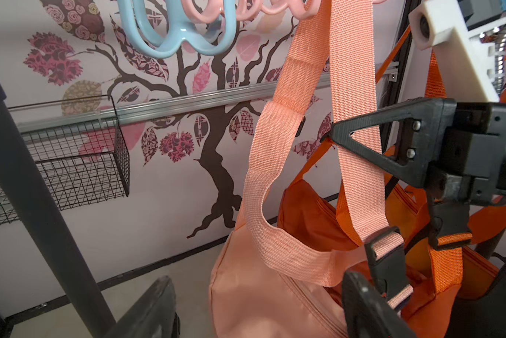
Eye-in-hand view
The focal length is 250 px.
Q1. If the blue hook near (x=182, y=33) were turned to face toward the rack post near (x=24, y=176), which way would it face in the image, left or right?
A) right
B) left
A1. B

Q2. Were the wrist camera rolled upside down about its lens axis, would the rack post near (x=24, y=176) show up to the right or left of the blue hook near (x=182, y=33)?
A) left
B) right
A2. B

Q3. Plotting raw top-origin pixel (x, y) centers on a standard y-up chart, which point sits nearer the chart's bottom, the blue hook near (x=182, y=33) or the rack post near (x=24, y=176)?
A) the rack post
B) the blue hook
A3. B

